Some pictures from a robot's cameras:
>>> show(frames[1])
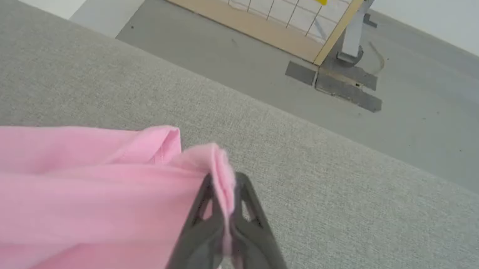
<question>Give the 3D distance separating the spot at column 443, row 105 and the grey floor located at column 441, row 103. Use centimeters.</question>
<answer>0.9cm</answer>
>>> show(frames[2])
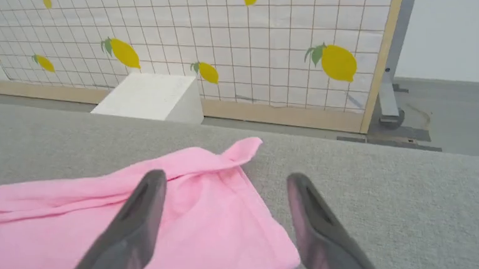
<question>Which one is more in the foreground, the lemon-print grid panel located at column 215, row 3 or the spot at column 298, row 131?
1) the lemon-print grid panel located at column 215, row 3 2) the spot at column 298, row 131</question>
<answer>1</answer>
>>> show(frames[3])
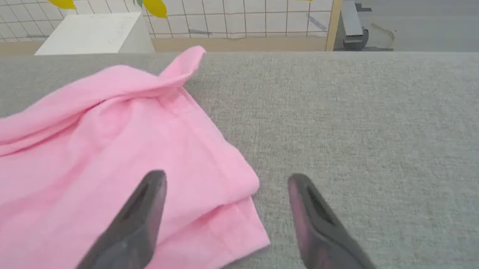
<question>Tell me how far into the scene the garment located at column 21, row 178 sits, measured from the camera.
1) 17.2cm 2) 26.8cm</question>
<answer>1</answer>
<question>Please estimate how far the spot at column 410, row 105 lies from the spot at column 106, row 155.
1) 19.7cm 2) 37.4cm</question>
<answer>1</answer>
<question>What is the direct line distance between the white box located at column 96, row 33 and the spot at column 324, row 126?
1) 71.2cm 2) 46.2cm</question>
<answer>1</answer>
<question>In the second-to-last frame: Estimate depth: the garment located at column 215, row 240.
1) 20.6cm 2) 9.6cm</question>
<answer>1</answer>
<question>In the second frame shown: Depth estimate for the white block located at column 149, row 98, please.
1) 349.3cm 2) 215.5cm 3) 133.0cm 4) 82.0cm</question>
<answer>4</answer>
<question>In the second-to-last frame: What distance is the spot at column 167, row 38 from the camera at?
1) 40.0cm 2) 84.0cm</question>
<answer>2</answer>
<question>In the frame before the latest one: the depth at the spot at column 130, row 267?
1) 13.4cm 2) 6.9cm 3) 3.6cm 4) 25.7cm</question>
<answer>2</answer>
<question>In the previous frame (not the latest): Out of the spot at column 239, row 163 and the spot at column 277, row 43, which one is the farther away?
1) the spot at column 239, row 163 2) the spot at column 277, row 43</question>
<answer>2</answer>
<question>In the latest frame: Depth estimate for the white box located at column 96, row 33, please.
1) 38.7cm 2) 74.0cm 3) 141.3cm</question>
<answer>2</answer>
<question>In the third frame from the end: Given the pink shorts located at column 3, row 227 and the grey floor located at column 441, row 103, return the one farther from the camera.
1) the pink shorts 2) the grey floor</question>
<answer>2</answer>
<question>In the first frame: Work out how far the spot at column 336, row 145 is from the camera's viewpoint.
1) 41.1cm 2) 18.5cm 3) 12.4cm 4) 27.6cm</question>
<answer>4</answer>
